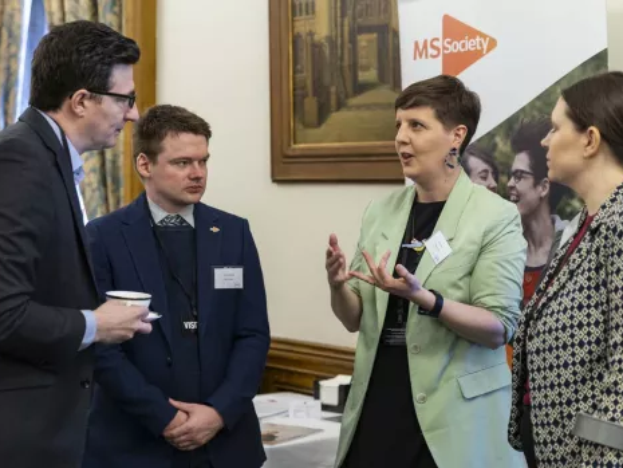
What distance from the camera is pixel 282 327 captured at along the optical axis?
4678mm

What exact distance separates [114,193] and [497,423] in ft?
11.1

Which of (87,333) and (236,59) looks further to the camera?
(236,59)

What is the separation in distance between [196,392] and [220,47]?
8.44ft

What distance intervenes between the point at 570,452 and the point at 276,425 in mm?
1786

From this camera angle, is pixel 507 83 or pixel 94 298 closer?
pixel 94 298

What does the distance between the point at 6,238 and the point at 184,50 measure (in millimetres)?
3340

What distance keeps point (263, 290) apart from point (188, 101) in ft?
7.87

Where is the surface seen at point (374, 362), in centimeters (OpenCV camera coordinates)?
(16, 32, 255)

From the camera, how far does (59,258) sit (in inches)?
82.1

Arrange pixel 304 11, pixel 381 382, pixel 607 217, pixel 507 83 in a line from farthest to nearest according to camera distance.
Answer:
pixel 304 11
pixel 507 83
pixel 381 382
pixel 607 217

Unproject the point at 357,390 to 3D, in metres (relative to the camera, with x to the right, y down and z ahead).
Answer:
(0.11, 0.39, 2.57)

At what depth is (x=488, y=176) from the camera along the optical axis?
11.1ft

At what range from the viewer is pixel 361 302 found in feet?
8.78

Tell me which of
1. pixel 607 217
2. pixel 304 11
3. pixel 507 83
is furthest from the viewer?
pixel 304 11

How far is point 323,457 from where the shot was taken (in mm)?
3341

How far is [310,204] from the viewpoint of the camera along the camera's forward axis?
4.48 m

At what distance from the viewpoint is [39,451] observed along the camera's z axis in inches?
81.7

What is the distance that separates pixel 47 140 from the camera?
6.92 feet

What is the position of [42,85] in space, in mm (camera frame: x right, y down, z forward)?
(-578, -319, 2191)

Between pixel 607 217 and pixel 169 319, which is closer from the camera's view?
pixel 607 217

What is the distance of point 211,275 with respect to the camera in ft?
9.13

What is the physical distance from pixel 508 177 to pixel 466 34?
0.51m
